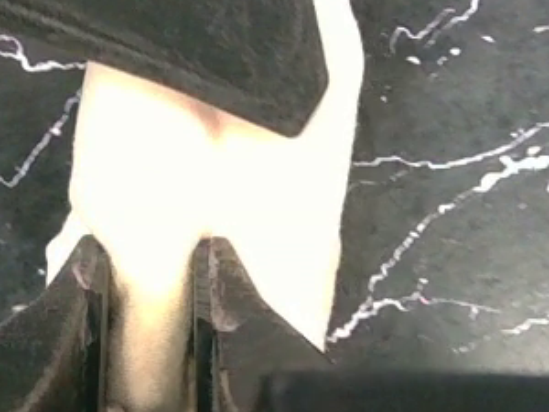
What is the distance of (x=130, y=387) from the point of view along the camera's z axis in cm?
12.9

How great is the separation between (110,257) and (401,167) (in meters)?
0.075

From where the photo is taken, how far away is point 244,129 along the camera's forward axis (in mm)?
144

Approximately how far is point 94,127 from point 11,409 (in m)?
0.077

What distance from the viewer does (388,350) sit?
0.552ft

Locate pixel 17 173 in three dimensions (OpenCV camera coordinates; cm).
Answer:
(-6.7, -0.8, 20.0)

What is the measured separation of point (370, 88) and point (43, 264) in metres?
0.089

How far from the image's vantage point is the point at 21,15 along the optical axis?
0.104 m

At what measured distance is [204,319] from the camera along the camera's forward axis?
0.101 meters

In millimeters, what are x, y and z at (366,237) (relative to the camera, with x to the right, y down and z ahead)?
(19, 7, 176)

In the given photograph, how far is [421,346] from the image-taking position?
6.57 inches

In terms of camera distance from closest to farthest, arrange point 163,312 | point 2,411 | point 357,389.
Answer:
point 357,389 < point 2,411 < point 163,312

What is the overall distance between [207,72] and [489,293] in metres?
0.078

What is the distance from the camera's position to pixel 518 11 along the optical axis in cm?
18.2

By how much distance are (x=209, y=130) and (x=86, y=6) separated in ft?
0.117

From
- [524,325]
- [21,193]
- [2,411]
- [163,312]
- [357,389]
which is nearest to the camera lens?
[357,389]

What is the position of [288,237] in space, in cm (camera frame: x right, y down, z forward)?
(0.2, 0.6, 15.2)

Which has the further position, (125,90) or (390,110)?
(390,110)

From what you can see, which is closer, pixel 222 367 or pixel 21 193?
pixel 222 367

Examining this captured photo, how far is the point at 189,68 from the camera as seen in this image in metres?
0.124

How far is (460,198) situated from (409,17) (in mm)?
46

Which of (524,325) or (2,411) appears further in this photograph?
(524,325)

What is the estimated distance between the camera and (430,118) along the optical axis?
0.180 meters
